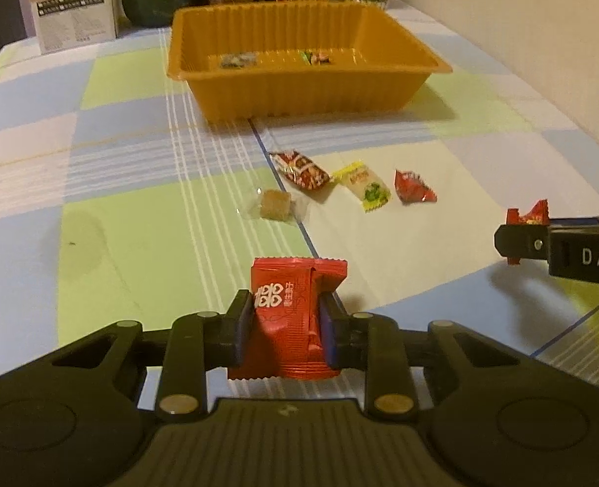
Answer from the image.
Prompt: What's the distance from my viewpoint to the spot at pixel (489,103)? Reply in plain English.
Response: Its depth is about 40.8 centimetres.

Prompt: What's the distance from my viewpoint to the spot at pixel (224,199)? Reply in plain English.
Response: Its depth is about 27.1 centimetres.

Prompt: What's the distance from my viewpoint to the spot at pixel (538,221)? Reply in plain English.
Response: Its depth is about 18.4 centimetres.

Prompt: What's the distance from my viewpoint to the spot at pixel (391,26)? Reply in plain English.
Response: Its depth is about 38.6 centimetres.

